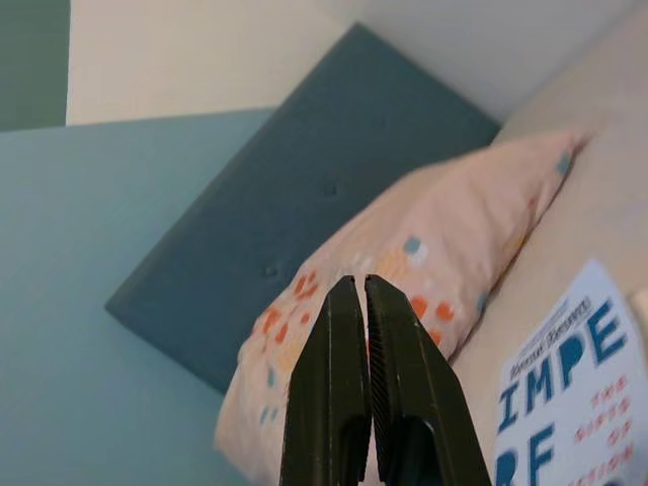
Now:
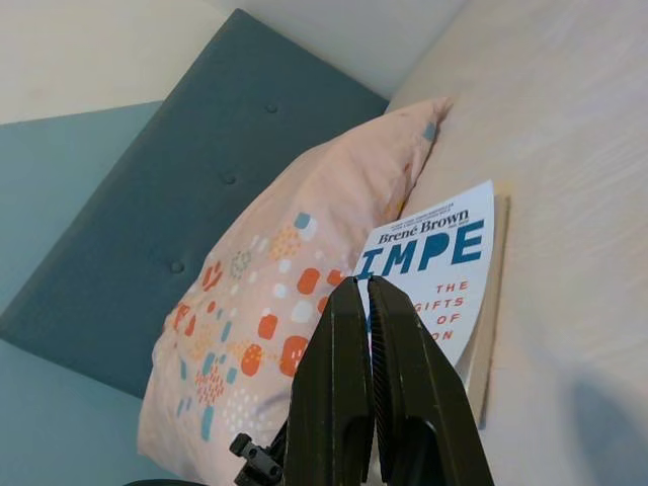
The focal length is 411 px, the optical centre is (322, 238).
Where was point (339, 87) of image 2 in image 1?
[451, 107]
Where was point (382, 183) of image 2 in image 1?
[503, 216]
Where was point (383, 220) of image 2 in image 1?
[501, 254]
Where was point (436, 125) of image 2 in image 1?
[571, 159]
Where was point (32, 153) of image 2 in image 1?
[156, 147]
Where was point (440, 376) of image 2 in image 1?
on the gripper
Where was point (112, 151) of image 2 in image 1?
[224, 151]
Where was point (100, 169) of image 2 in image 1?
[211, 168]
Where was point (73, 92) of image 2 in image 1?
[197, 94]
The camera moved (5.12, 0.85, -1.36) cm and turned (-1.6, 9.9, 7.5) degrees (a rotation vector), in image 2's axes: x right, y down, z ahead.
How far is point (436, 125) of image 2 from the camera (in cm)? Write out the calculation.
Match in image 1: (571, 159)
Lens distortion: small
With the camera's turn undone = (571, 159) rotated by (1.6, -9.9, -7.5) degrees = (472, 129)
Disparity in x = 472 - 436 = 36 px
Pixels from centre = 472 - 322 = 150 px
Depth = (focal length * move right - pixels from centre * move ahead) / disparity = (411 * 5.12 - 150 * (-1.36)) / 36 = (2104.32 - (-204)) / 36 = 2308.32 / 36 = 64.1 cm
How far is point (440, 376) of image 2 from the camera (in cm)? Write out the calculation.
Match in image 1: it moves with the camera, so can't triangulate
Estimated depth ~ 7.5 cm
